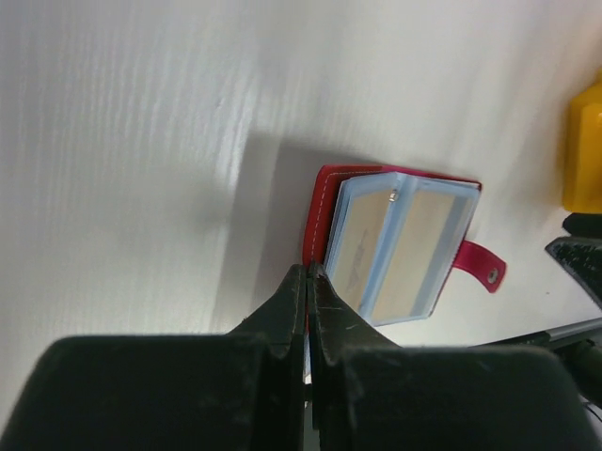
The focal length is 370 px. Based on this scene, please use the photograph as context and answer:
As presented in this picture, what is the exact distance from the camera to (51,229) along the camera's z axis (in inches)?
5.05

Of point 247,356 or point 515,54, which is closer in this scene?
point 247,356

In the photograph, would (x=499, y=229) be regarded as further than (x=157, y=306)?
Yes

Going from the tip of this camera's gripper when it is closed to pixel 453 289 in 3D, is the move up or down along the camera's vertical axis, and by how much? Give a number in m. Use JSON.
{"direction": "down", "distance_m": 0.029}

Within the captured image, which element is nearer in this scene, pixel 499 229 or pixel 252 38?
pixel 252 38

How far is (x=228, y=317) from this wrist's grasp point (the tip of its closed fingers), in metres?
0.057

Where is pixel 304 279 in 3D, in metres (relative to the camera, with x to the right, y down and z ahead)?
(-0.001, 0.018, 0.123)

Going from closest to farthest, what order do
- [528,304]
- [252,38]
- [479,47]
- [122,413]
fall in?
[122,413], [252,38], [479,47], [528,304]

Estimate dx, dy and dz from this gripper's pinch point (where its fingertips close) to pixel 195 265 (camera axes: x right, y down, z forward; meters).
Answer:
(-0.050, -0.002, 0.012)

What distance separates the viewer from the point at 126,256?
0.145 metres

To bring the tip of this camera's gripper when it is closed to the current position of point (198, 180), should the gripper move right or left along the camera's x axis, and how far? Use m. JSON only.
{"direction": "left", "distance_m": 0.044}

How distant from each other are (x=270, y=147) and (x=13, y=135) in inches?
3.47

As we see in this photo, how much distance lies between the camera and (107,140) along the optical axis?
126mm

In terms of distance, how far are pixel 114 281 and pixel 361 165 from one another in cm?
12.1

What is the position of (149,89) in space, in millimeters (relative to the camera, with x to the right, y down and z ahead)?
(-54, -47, 126)

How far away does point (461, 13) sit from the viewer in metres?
0.179

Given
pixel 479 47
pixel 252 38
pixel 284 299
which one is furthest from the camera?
pixel 479 47

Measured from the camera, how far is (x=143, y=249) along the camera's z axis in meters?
0.148

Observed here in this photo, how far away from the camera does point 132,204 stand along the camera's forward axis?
0.139 meters

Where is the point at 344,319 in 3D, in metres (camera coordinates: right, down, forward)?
(0.009, 0.022, 0.088)

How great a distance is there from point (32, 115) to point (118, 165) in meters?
0.029

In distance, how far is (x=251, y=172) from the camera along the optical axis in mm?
158

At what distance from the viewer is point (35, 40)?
0.107m

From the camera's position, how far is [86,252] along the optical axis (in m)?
0.137

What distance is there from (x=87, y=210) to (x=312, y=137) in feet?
0.312

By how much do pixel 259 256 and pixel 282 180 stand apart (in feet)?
0.126

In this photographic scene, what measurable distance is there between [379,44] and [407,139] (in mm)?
51
